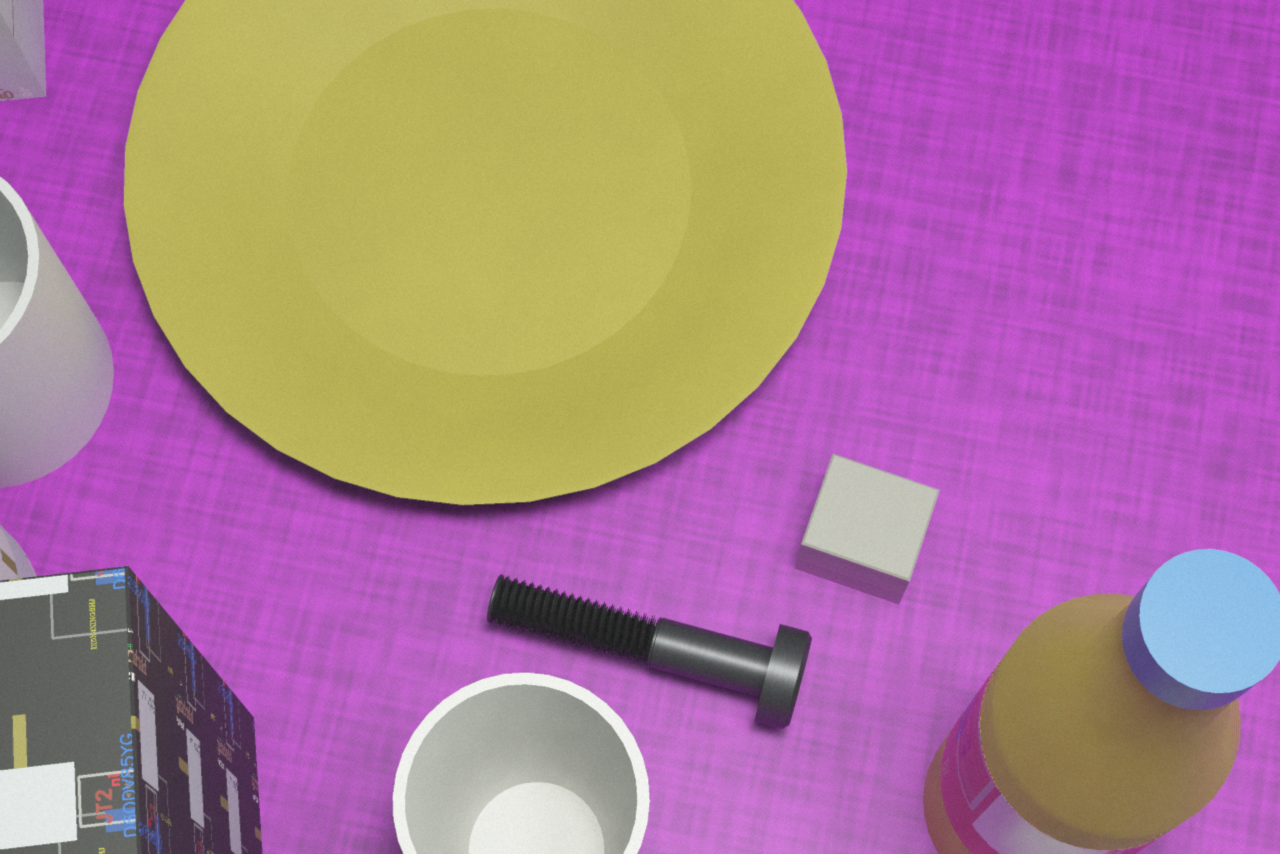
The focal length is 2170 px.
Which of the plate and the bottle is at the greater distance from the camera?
the plate
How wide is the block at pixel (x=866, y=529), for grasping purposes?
~34 millimetres
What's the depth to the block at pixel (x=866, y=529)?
~657 millimetres
